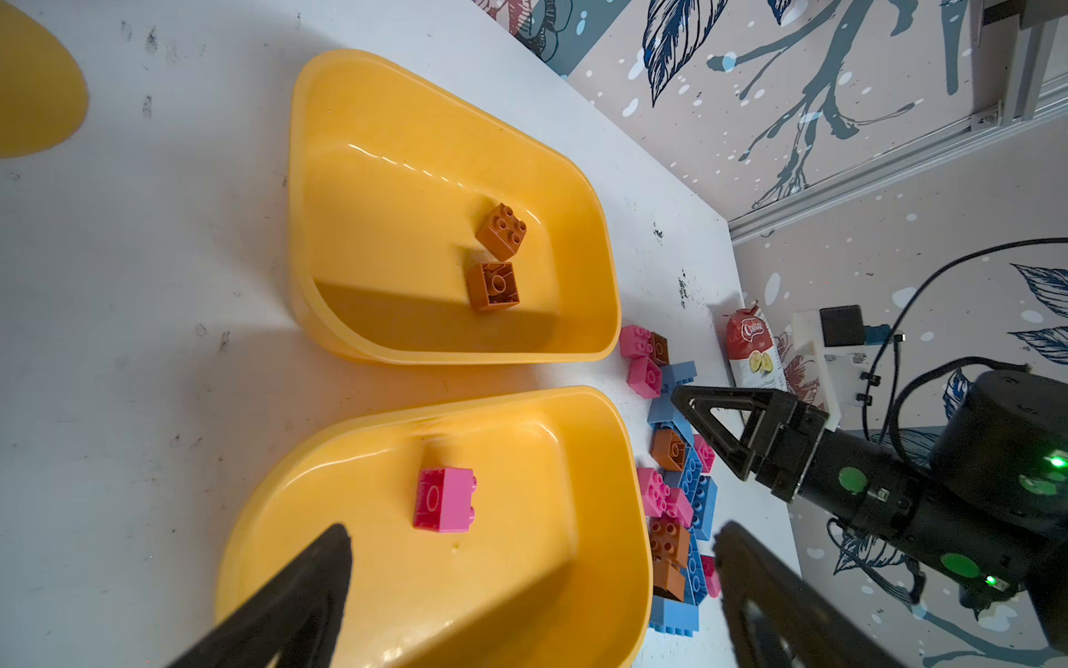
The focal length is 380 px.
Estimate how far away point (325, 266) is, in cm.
22.4
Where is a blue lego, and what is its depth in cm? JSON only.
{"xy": [702, 502], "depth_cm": 41.4}
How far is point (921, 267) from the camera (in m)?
0.631
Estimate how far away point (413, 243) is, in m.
0.269
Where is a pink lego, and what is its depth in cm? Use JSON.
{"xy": [446, 485], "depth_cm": 21.1}
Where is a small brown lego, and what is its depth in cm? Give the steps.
Pixel: (502, 230)
Edges: (486, 216), (518, 247)
Size in pixels = sqrt((518 - 486)^2 + (247 - 216)^2) = 45 px
Real size: about 3.4 cm
Depth = focal length * real size / size in pixels = 380 * 3.4 / 45 = 28.7 cm
